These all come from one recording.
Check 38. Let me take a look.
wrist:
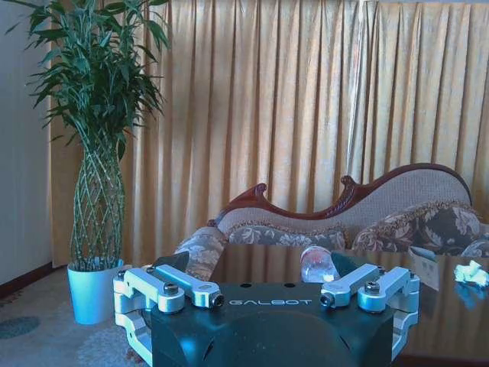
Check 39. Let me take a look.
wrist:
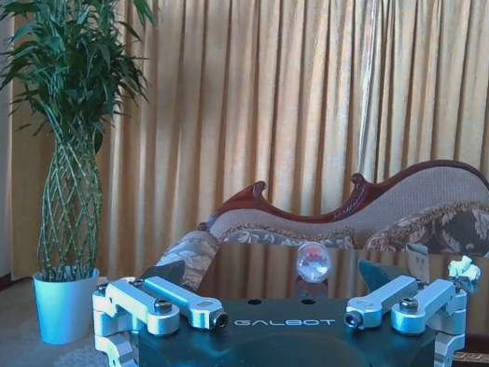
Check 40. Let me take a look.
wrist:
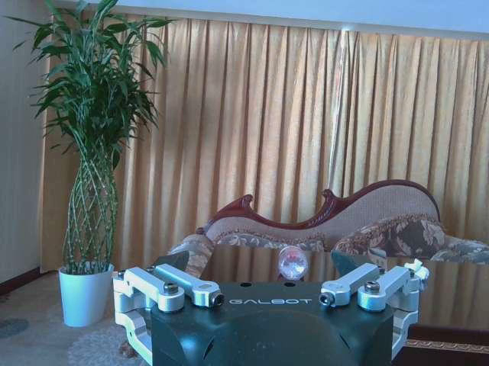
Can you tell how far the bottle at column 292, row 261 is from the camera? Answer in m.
0.65
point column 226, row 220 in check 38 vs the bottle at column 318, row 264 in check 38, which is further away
point column 226, row 220 in check 38
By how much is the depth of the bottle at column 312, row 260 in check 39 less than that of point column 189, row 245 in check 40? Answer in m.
1.09
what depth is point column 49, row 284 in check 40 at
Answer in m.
2.48
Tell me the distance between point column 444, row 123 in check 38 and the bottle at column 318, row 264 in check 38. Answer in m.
2.52
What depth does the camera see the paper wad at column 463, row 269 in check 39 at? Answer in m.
0.73
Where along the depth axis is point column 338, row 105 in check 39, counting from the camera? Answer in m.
2.58
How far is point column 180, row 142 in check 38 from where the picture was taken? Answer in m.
2.52
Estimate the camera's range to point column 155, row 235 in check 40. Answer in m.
2.64
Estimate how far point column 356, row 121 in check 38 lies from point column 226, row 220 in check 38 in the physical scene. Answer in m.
1.36
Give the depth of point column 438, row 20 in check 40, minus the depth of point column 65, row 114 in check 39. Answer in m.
0.45
